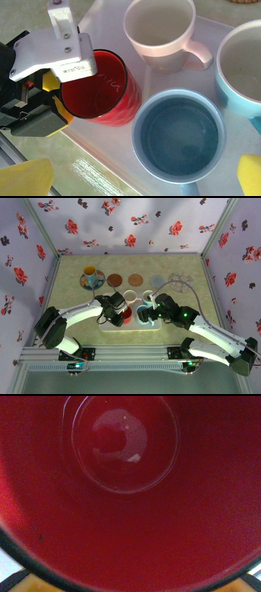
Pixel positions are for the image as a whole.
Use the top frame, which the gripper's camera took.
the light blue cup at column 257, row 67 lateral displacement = right by 14 centimetres
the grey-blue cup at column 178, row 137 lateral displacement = right by 5 centimetres
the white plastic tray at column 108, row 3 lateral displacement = left by 7 centimetres
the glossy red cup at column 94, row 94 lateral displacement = left by 7 centimetres
